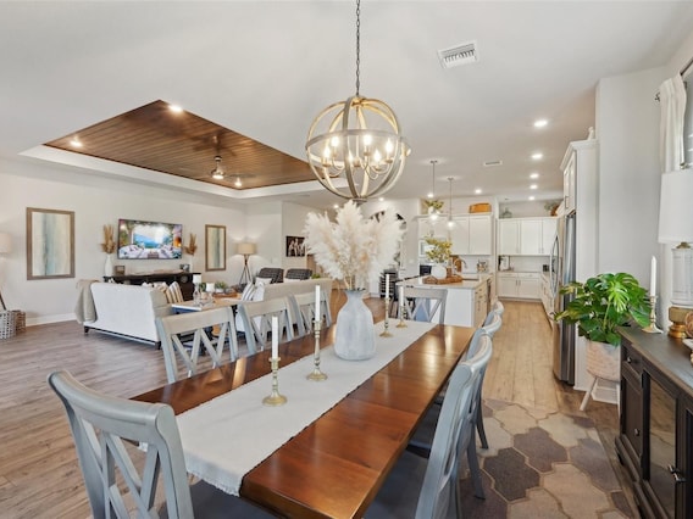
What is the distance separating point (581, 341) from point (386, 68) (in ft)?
10.1

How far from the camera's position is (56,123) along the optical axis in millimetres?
3937

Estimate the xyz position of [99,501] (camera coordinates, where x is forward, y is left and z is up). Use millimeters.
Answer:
(925, 679, -665)

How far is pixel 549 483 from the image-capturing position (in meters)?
1.98

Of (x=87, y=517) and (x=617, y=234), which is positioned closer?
(x=87, y=517)

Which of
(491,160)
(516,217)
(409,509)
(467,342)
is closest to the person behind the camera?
(409,509)

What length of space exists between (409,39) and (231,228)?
815cm

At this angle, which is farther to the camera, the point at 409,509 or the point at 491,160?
the point at 491,160

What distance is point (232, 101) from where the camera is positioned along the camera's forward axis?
329cm

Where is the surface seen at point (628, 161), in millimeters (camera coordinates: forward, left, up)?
(2994, -2425, 844)

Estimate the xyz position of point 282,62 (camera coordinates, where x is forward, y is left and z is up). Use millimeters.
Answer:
(2665, 503, 1542)

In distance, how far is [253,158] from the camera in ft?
20.6

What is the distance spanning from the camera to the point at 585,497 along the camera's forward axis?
1.86 m

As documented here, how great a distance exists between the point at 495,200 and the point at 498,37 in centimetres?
718

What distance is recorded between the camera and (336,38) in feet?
7.85

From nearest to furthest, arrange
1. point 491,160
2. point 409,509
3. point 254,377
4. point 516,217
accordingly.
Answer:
point 409,509, point 254,377, point 491,160, point 516,217

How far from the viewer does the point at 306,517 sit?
74 cm

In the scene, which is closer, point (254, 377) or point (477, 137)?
point (254, 377)

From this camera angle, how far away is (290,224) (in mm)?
10068

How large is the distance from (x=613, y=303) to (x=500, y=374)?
4.89 ft

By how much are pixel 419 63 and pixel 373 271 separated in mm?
2013

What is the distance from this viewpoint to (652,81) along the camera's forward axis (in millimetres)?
2929

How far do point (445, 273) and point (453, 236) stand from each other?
4087mm
